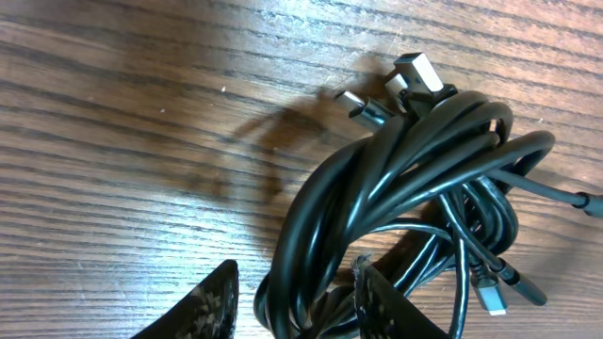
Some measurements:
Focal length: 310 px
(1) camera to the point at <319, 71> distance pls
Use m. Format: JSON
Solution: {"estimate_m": 0.100}
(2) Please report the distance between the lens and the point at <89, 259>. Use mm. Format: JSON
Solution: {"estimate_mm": 105}
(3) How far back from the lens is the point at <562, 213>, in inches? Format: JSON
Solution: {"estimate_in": 6.5}
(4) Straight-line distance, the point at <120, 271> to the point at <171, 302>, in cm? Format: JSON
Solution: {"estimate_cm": 2.4}
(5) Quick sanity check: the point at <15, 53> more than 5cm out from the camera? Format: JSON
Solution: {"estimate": true}
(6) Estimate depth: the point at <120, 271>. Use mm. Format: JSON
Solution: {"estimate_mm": 110}
